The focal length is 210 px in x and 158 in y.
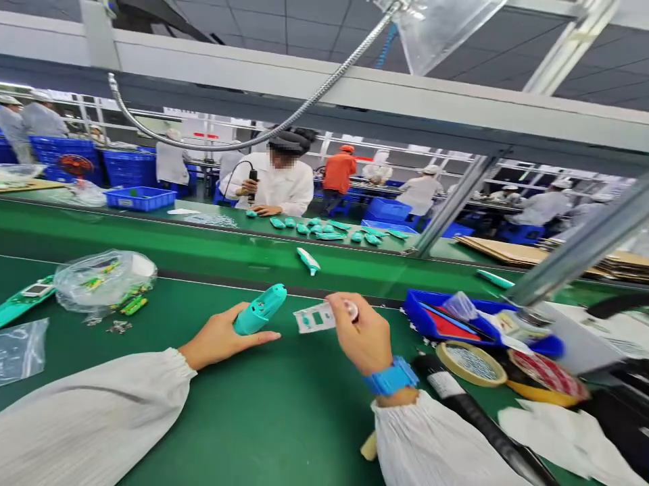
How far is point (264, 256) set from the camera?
1114 mm

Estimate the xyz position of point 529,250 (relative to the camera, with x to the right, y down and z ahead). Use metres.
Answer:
(0.853, 0.042, 1.153)

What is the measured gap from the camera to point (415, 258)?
0.894 m

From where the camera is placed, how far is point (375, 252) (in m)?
0.890

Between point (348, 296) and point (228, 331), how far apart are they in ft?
0.548

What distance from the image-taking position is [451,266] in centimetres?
90.2

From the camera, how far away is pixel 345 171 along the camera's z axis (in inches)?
129.28

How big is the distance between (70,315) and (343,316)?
41.0cm

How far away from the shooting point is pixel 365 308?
0.918ft

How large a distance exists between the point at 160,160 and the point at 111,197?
2844mm

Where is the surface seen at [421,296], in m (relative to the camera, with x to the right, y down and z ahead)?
(0.190, 0.146, 0.499)

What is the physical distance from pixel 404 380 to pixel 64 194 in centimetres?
123.2

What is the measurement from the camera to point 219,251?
1076mm

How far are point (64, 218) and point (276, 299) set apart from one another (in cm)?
109.5

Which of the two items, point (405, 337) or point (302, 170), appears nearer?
point (405, 337)

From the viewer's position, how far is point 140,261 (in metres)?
0.319

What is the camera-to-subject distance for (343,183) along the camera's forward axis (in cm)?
337.5

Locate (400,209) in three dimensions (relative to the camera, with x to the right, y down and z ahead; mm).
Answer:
(1066, -656, 3463)

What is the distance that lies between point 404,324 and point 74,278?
24.77 inches
